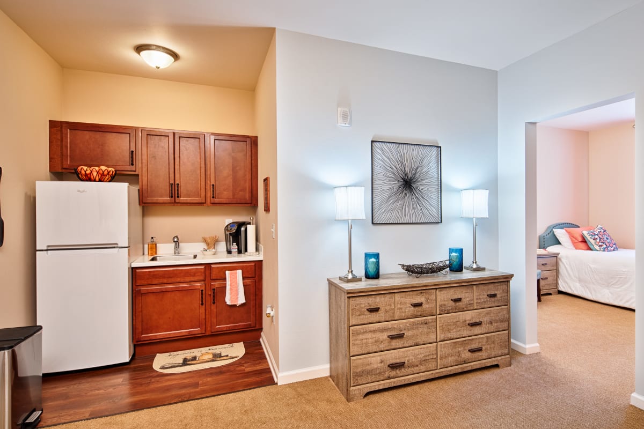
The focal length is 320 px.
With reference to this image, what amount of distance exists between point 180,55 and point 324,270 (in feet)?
7.72

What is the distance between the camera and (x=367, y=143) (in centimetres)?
275

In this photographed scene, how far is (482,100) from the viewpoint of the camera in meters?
3.20

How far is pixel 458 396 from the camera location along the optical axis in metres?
2.28

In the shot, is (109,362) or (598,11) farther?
(109,362)

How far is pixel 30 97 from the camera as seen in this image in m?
2.70

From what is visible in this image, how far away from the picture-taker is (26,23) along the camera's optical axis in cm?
248

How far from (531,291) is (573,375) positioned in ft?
2.34

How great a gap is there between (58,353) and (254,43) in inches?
118

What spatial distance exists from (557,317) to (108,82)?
5.77 meters

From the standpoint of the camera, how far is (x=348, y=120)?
2664 millimetres

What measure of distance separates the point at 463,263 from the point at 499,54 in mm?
1940

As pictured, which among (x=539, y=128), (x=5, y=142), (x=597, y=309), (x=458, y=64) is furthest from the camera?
(x=539, y=128)

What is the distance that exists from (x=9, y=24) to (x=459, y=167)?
12.6 ft

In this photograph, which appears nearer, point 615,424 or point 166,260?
point 615,424

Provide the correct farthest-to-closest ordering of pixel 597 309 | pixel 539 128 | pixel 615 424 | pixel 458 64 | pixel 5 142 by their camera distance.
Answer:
1. pixel 539 128
2. pixel 597 309
3. pixel 458 64
4. pixel 5 142
5. pixel 615 424

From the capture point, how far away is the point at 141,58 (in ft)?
9.86

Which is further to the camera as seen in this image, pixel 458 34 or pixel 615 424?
pixel 458 34

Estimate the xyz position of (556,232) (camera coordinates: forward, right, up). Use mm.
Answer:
(5574, 4018, -308)

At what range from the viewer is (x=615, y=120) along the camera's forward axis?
5.41m

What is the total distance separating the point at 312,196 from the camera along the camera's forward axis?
8.46ft

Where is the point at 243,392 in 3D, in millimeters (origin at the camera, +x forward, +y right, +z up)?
(2377, -571, -1301)

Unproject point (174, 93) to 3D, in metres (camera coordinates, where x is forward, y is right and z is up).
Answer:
(3.61, -1.64, 1.34)
